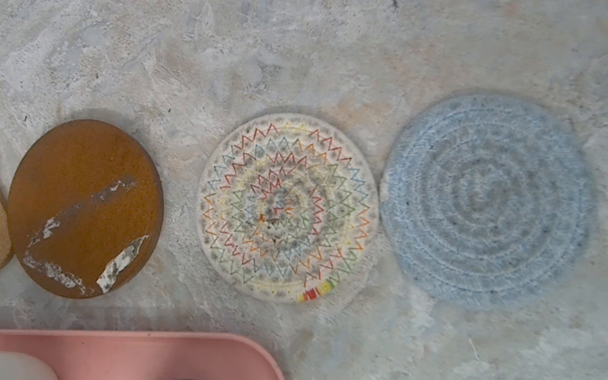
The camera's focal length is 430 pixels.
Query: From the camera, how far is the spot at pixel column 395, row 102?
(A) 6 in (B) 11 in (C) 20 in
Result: B
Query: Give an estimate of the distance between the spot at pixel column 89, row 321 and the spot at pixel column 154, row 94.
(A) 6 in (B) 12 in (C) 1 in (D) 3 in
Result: A
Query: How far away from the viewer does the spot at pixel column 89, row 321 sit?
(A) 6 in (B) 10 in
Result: B
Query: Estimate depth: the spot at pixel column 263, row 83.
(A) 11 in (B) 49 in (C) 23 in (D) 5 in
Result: A
